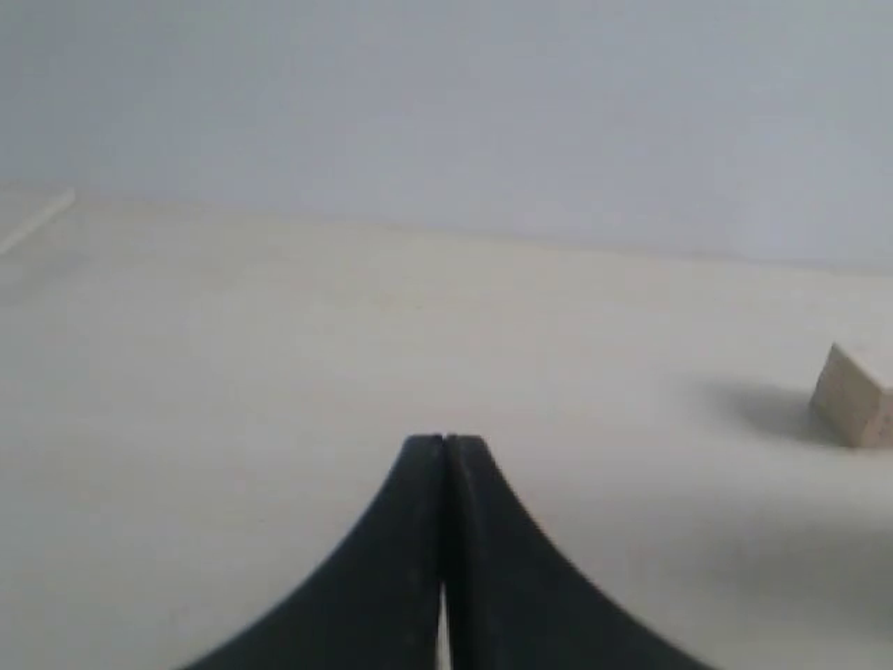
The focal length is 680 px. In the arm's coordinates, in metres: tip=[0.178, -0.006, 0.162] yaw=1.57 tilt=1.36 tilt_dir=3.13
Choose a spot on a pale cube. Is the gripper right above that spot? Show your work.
Pale cube: at (854, 398)
Where the gripper would land: below the image
Error right in the image ~ 0.283 m
Error up in the image ~ 0.270 m
Image right, in the arm's axes = (cos(yaw), sin(yaw)) = (cos(1.57), sin(1.57)) = (0.001, 1.000)
Image up, in the arm's axes = (-sin(yaw), cos(yaw)) = (-1.000, 0.001)
Move = error right * image right + error up * image up = 0.283 * (0.001, 1.000) + 0.270 * (-1.000, 0.001) = (-0.270, 0.283) m
Target = tip + move = (0.178, -0.006) + (-0.270, 0.283) = (-0.092, 0.277) m
Distance to move = sqrt((-0.270)**2 + 0.283**2) = 0.391 m
Lined up (within 0.02 m)? 0.391 >= 0.02, so no
